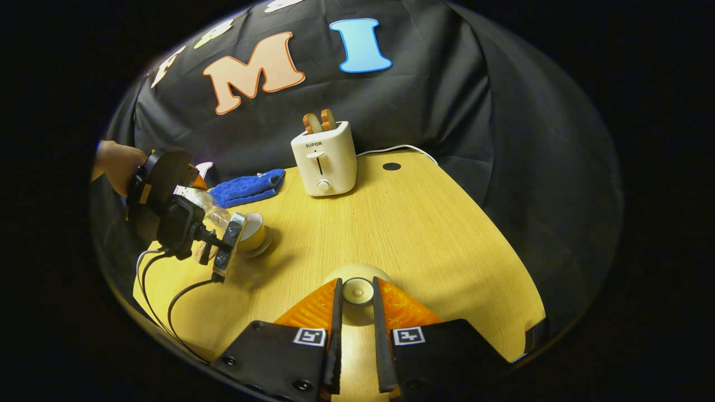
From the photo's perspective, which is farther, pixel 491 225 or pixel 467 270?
pixel 491 225

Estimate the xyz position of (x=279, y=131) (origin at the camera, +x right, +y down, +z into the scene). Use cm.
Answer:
(-29.9, -32.3, 58.4)

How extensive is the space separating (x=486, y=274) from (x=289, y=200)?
48.3cm

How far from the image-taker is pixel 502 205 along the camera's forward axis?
530 millimetres

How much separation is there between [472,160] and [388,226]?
50.5cm

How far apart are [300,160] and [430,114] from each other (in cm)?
45.3

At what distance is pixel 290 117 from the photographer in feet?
1.801

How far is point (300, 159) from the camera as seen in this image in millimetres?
380

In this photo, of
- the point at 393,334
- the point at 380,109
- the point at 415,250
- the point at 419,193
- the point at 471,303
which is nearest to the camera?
the point at 393,334

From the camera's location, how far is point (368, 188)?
44.7 cm

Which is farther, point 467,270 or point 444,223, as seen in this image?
point 444,223

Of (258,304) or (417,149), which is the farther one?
(417,149)

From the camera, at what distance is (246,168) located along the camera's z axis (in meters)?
0.683

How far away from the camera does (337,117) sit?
1.791 feet

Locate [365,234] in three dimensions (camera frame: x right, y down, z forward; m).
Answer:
(0.014, 0.057, 0.318)

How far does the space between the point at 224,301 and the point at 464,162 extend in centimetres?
83.8

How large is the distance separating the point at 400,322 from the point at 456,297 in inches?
6.37

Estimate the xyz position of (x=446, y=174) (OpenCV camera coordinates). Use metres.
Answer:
(0.246, -0.099, 0.449)

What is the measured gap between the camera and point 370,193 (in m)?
0.427

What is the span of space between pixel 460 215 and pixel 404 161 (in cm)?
30.1

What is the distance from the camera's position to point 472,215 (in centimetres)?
30.5

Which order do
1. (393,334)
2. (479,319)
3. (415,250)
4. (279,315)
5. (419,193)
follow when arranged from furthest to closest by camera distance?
1. (419,193)
2. (415,250)
3. (279,315)
4. (479,319)
5. (393,334)

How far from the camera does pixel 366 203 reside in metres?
0.396
